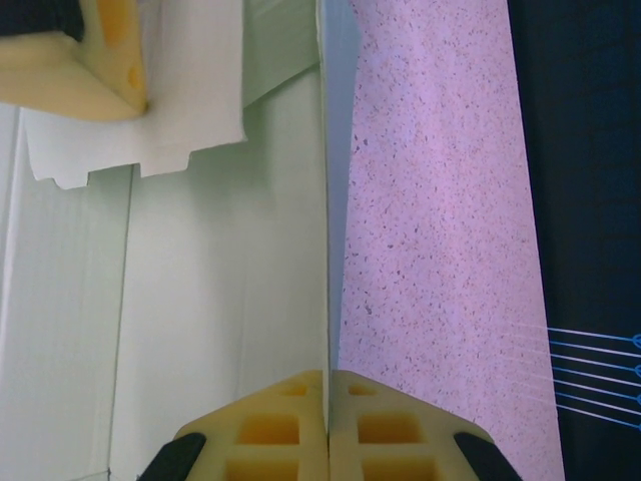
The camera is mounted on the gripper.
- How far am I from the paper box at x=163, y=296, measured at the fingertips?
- 8.0 cm
